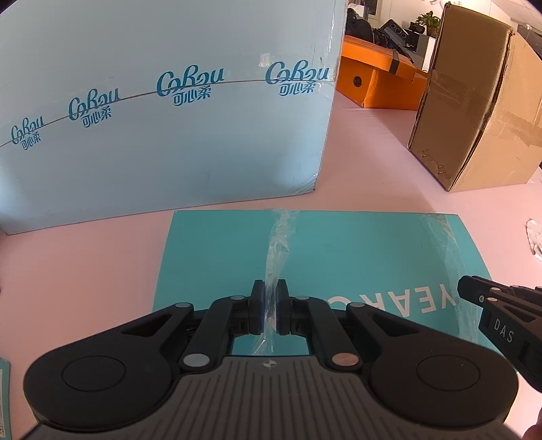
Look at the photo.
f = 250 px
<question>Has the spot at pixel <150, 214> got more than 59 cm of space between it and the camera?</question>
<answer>no</answer>
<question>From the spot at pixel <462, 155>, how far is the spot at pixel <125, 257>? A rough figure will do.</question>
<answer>44 cm</answer>
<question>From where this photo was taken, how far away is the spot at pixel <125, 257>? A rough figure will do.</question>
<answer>23 cm</answer>
